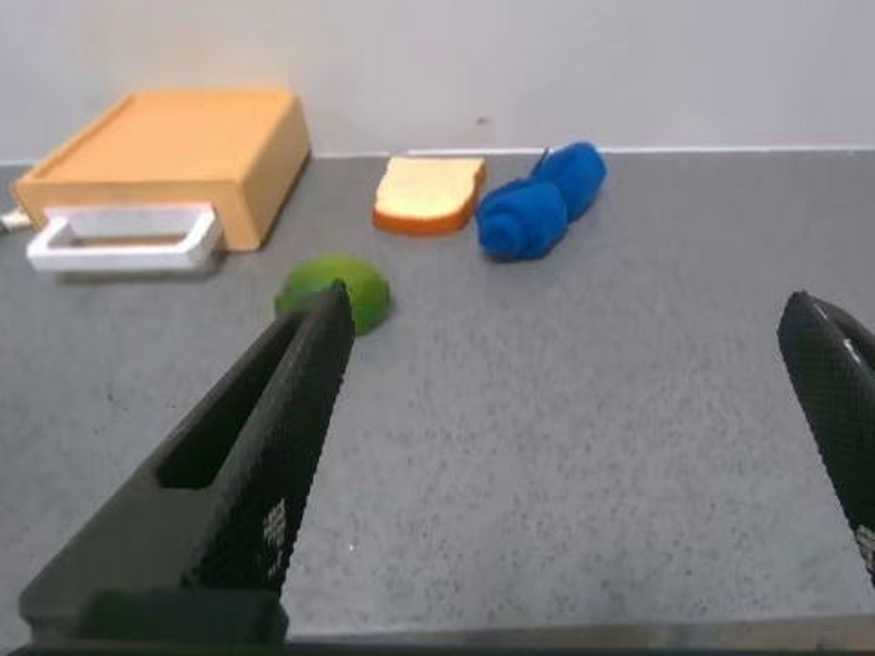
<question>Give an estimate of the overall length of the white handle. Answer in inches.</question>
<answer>About 6.1 inches</answer>
